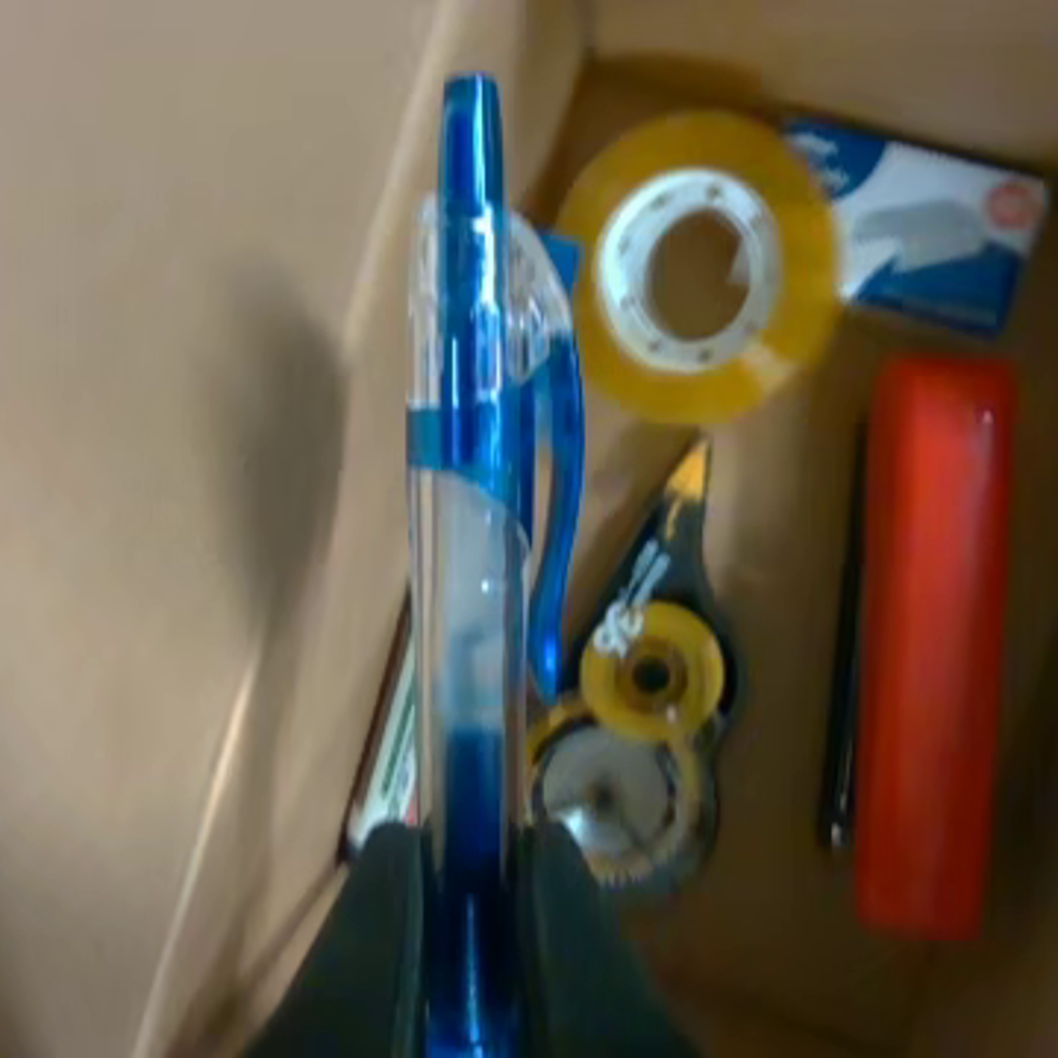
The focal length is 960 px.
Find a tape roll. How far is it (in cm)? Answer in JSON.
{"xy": [703, 166], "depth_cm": 17.6}
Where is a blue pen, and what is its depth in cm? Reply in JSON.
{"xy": [495, 351], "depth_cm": 8.5}
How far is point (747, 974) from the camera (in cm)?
21.1
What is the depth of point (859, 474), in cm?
19.5
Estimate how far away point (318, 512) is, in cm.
11.9
